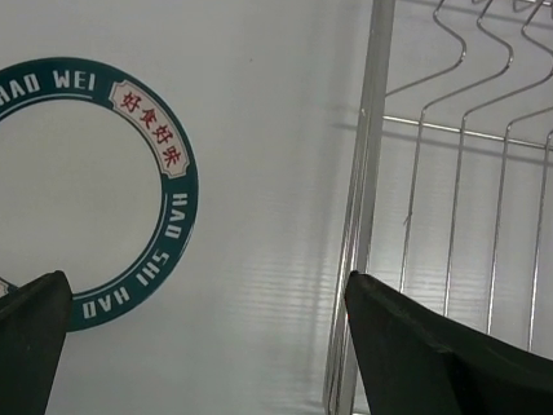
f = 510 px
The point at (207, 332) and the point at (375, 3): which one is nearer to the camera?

The point at (207, 332)

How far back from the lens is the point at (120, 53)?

Approximately 13.7 inches

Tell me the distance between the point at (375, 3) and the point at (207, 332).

Approximately 10.5 inches

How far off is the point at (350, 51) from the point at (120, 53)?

Approximately 6.5 inches

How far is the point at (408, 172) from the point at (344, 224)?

Approximately 2.4 inches

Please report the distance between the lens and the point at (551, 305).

Approximately 14.5 inches

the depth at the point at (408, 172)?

Approximately 14.5 inches

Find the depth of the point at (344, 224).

Approximately 13.9 inches

